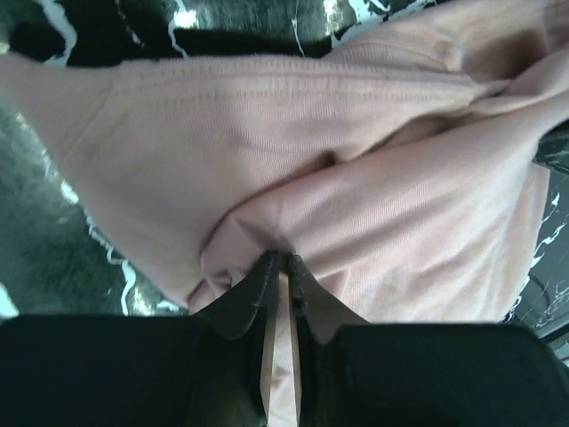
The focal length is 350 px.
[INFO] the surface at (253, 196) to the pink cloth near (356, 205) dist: 4.0cm
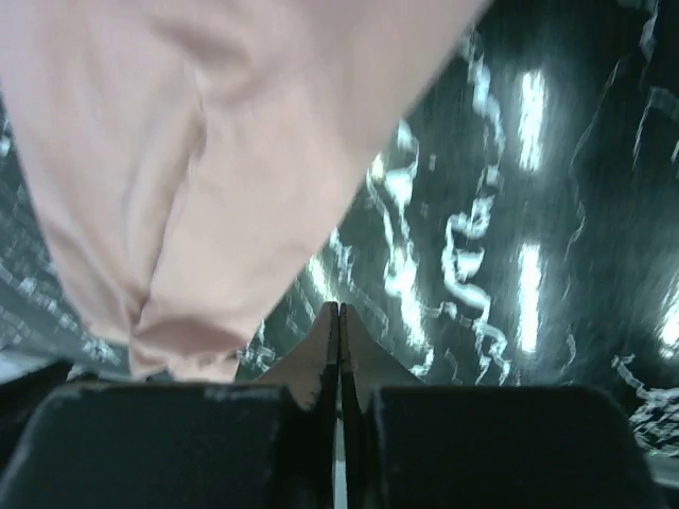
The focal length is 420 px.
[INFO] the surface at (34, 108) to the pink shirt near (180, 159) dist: 9.7cm
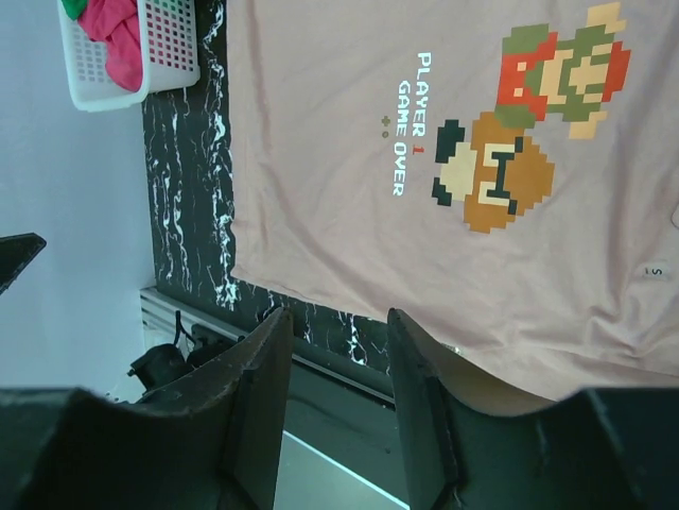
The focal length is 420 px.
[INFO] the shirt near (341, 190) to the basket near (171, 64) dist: 31.4cm
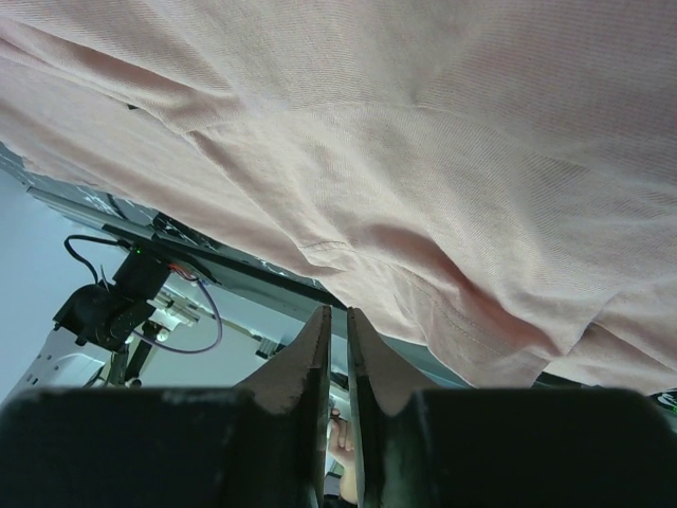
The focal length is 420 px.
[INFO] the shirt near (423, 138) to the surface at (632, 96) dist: 5.8cm
